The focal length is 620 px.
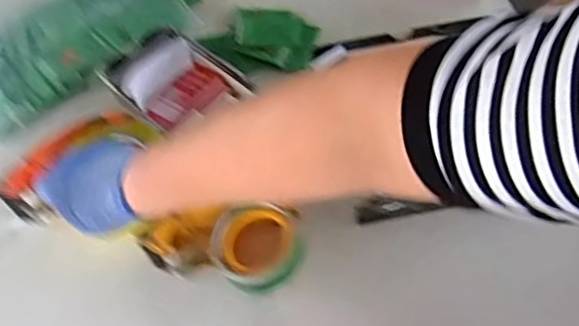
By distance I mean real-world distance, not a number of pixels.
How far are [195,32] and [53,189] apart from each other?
1.075 feet

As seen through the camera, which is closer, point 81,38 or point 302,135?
point 302,135

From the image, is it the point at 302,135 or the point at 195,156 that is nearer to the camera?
the point at 302,135

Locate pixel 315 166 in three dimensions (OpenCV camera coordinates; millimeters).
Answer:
(17, 2, 401)

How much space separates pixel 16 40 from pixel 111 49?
11.9 cm

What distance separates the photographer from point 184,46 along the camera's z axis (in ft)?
2.454

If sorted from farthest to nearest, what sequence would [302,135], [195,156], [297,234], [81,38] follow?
[81,38] → [297,234] → [195,156] → [302,135]

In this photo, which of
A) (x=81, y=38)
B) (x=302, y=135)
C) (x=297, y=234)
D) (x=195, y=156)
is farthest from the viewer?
(x=81, y=38)

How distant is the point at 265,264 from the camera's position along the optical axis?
618 millimetres

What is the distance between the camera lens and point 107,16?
0.803 m

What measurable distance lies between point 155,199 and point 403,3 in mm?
472

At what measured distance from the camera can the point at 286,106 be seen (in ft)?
1.263

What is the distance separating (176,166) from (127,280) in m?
0.225

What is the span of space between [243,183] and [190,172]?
0.040 metres

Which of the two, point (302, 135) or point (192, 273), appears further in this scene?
point (192, 273)

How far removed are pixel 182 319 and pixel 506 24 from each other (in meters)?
0.422

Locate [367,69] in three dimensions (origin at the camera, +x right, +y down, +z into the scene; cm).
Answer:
(4.6, -5.4, 35.5)

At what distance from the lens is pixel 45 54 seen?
77.6cm

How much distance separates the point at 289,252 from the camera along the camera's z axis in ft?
2.041

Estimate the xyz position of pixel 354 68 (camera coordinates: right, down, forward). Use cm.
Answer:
(3.8, -5.5, 36.0)

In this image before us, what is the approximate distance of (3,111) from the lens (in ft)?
2.437

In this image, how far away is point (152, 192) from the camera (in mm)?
476

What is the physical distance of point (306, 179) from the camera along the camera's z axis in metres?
0.417
